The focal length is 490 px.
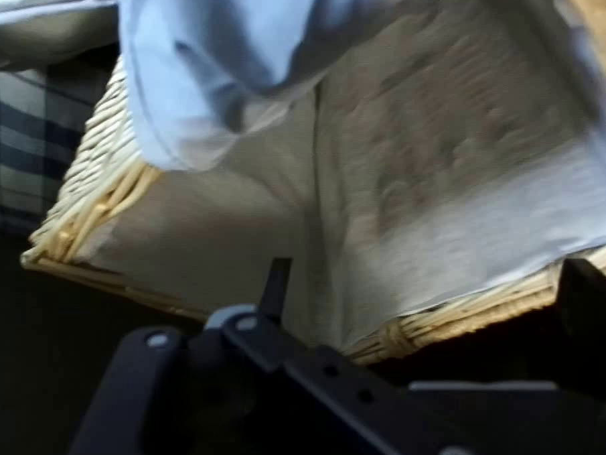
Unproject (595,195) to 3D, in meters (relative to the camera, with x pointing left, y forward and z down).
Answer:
(-0.235, 0.383, -0.026)

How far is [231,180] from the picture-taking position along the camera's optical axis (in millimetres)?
522

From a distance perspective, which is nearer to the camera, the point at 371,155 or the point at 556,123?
the point at 556,123

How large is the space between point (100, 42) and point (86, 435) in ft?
2.394

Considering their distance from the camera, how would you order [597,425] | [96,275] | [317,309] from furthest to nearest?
[317,309] > [96,275] > [597,425]

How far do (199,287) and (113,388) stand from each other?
35.1 centimetres

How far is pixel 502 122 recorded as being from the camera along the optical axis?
469 millimetres

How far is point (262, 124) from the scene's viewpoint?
0.822ft

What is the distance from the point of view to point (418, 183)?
0.514 metres

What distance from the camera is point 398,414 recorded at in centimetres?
7.8

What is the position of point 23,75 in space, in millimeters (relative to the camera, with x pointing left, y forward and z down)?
(441, 804, -241)

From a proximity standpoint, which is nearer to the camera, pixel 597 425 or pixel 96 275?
pixel 597 425

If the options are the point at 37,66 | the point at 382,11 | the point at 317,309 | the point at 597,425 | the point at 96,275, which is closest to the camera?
the point at 597,425

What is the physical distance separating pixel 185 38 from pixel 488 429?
0.606 feet

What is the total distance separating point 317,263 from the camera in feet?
1.830

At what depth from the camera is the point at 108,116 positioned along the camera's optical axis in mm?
404

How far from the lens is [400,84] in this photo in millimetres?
580

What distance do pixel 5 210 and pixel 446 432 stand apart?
1225mm

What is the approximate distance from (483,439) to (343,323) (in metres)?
0.444

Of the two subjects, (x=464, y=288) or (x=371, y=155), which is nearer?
(x=464, y=288)

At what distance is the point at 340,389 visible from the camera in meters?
0.086

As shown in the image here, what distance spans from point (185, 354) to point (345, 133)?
52.5 centimetres

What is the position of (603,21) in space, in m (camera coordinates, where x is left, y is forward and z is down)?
(-0.134, 0.211, -0.091)
